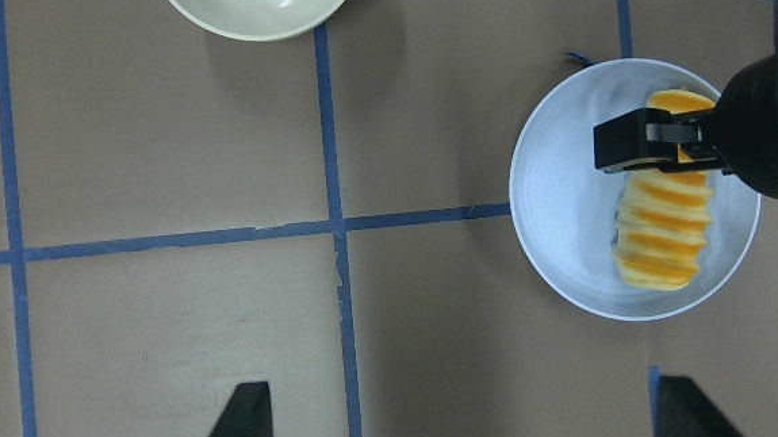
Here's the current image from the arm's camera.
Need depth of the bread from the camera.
46.4 cm.
